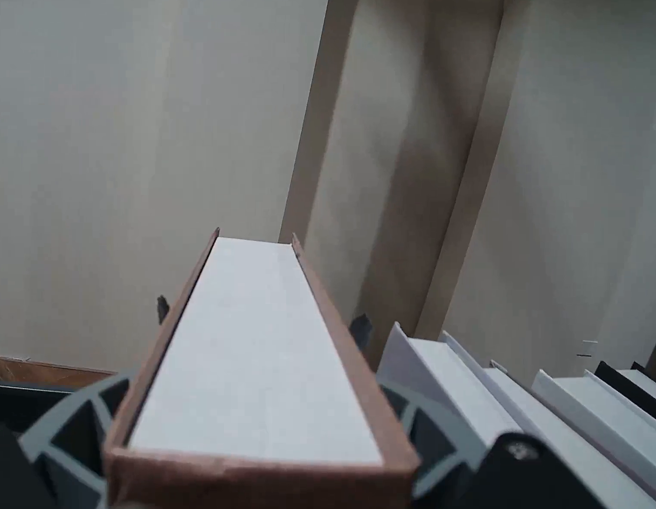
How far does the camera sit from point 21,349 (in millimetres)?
1576

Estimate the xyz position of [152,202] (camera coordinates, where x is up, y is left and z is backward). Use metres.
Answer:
(0.181, 0.600, -1.382)

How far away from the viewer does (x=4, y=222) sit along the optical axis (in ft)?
4.641

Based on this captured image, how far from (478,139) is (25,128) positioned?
1.807 meters

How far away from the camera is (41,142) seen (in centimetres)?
137.7

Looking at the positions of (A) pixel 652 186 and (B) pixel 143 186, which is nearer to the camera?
(B) pixel 143 186

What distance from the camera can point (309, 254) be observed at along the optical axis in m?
1.817

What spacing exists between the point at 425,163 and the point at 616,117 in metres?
0.890

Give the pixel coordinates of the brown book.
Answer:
(257, 378)

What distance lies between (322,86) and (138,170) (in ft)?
2.577

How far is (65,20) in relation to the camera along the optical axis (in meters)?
1.282

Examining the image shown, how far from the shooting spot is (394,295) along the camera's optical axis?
6.536 ft

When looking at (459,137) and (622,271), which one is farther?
(622,271)

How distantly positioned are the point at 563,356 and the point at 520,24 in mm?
1552

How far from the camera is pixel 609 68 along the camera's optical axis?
1744 millimetres

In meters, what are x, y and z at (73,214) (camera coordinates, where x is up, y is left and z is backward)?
(0.154, 0.981, -1.485)

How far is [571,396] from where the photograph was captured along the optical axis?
0.245 metres

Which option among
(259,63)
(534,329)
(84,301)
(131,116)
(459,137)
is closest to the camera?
(259,63)
